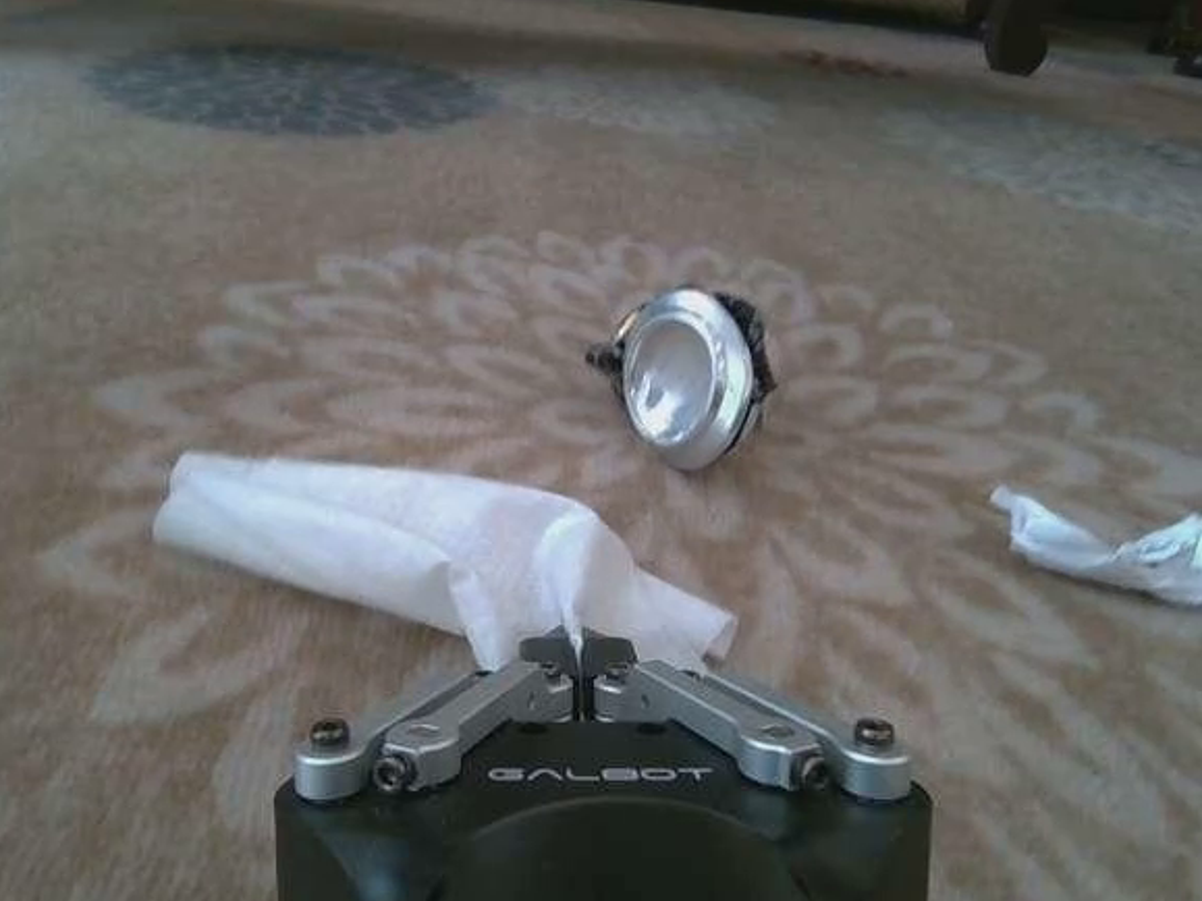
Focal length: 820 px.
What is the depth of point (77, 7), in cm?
97.4
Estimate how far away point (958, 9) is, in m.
1.686
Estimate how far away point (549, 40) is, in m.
1.123
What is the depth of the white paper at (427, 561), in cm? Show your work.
Physical span ~ 17.6 cm
Edges: (159, 508), (733, 623)
Span in pixels = sqrt((733 - 159)**2 + (623 - 508)**2) = 585 px
Distance from the camera = focal length * physical span / span in pixels = 820 * 17.6 / 585 = 24.7 cm
